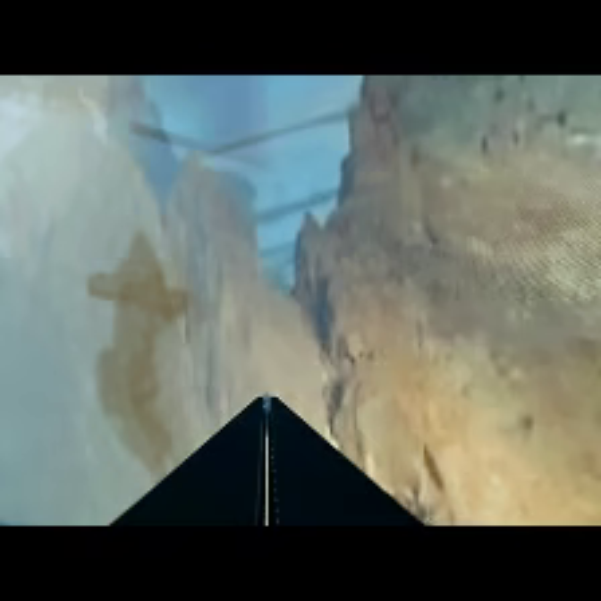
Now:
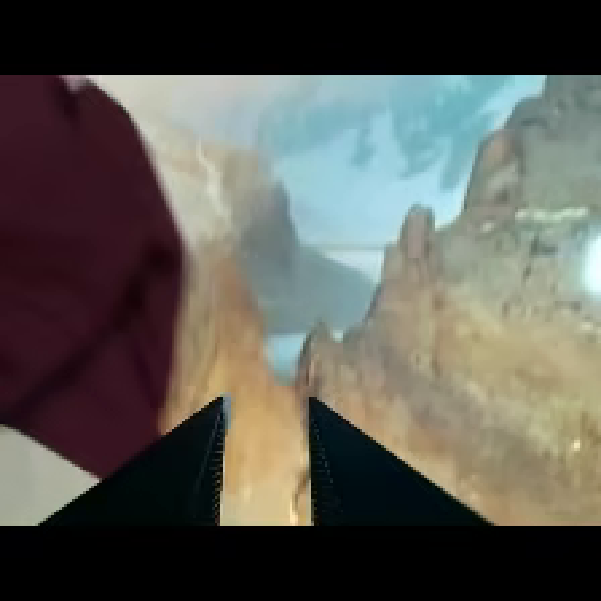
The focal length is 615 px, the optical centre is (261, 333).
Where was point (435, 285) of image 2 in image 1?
[409, 140]
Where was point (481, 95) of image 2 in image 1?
out of view
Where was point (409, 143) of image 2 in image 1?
out of view
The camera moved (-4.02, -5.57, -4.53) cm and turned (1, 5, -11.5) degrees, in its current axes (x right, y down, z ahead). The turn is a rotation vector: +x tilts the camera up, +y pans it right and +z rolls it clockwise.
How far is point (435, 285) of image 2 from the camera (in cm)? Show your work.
In image 1: (409, 140)
Lens distortion: small
Corrected for the turn = (409, 140) rotated by (-1, -5, 11.5) degrees = (386, 182)
Shift in y = 182 - 285 = -103 px
Pixels from centre = 182 - 333 = -151 px
Depth = (focal length × move down - pixels from centre × move ahead) / shift = (615 × (-5.57) - (-151) × (-4.53)) / (-103) = (-3425.55 - 684.03) / (-103) = -4109.58 / (-103) = 39.9 cm
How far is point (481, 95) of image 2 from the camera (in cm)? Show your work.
In image 1: out of view, so can't triangulate
Estimated depth ≈ 39.6 cm
